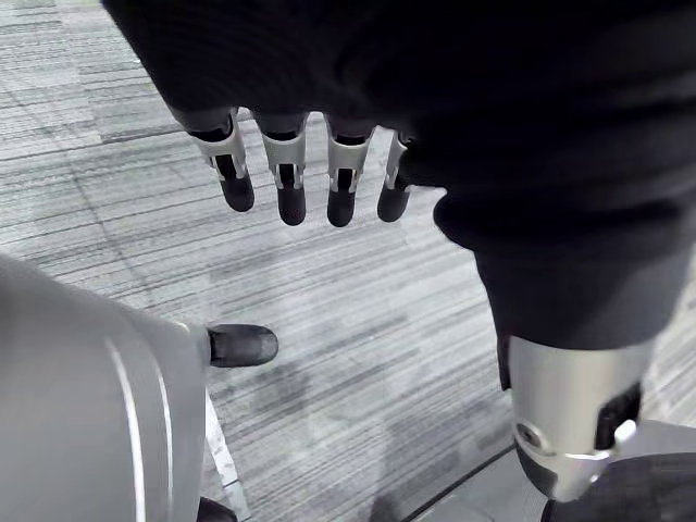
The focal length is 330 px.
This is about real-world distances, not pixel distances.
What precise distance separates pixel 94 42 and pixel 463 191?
69.1 centimetres

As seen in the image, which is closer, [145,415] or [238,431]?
[145,415]

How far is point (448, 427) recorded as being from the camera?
608 millimetres

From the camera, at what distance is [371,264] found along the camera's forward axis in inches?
23.92

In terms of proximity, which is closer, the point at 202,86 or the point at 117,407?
the point at 202,86

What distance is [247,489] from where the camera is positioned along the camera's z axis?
490 mm

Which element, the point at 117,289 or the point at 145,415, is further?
the point at 117,289

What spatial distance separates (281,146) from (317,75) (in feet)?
0.228

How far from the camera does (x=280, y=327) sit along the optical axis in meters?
0.540

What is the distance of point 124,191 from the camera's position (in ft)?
1.608

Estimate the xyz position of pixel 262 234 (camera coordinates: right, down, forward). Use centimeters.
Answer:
(-15.9, -6.1, 55.0)

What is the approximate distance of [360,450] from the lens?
1.808 feet

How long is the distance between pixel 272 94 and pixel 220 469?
556mm

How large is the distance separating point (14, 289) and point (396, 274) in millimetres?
533

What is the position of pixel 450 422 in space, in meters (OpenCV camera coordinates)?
(0.173, 0.280, 0.611)

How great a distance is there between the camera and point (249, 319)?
52.7 cm

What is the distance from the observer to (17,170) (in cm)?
45.0

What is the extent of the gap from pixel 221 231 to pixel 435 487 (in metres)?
0.572

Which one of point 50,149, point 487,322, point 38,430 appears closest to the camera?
point 38,430

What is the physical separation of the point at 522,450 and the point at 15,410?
0.171 metres

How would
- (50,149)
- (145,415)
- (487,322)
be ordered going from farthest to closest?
(487,322) → (50,149) → (145,415)

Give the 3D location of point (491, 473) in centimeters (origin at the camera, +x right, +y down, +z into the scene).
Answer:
(24.4, 37.0, 60.3)

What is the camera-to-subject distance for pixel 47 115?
18.48 inches
